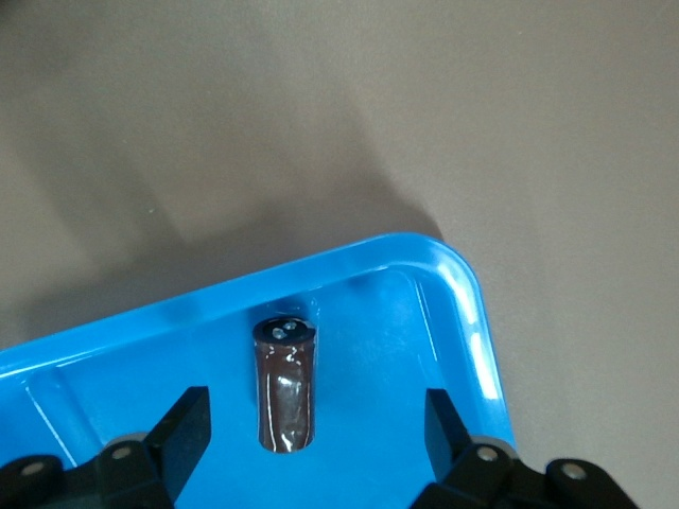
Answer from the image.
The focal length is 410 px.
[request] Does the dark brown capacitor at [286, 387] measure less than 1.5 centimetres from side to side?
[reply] No.
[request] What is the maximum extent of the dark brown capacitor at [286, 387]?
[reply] 6.7 centimetres.
